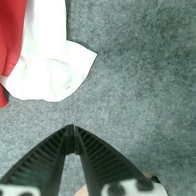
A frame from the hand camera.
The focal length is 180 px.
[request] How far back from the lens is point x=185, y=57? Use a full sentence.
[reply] Relative to the camera, point x=185, y=57 sits at a depth of 217 millimeters.
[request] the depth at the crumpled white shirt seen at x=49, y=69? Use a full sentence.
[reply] In camera coordinates, the crumpled white shirt seen at x=49, y=69 has a depth of 198 millimeters.
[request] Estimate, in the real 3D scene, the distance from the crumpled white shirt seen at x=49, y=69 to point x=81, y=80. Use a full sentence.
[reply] Between the crumpled white shirt seen at x=49, y=69 and point x=81, y=80, the distance is 38 millimeters.
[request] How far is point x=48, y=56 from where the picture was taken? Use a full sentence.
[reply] Point x=48, y=56 is at a depth of 198 millimeters.
